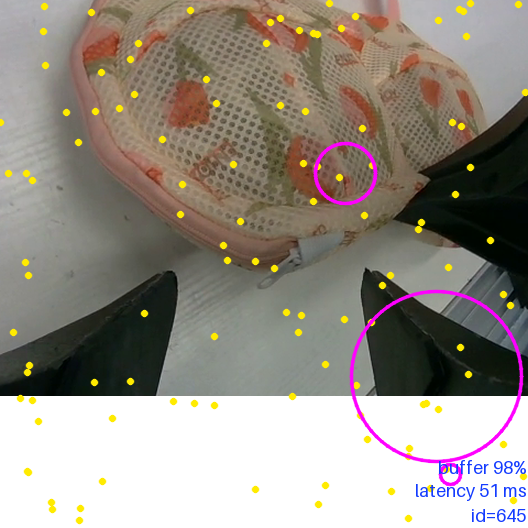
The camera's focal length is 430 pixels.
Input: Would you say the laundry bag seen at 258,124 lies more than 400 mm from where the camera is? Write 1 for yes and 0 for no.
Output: 0
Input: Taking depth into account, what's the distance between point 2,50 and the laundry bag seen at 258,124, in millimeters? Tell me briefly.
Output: Close to 121 mm.
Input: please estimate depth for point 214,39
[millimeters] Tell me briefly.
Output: Point 214,39 sits about 175 mm away.
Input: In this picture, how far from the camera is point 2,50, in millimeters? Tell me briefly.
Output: The depth is 196 mm.
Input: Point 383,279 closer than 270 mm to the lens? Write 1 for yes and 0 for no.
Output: 1
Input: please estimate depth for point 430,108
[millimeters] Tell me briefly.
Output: The depth is 251 mm.
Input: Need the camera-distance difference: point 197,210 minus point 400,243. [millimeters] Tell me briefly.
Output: -154 mm, approximately.
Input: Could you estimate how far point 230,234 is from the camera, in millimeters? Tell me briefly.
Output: Close to 155 mm.
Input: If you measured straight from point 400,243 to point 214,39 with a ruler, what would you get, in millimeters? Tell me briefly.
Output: Around 205 mm, point to point.
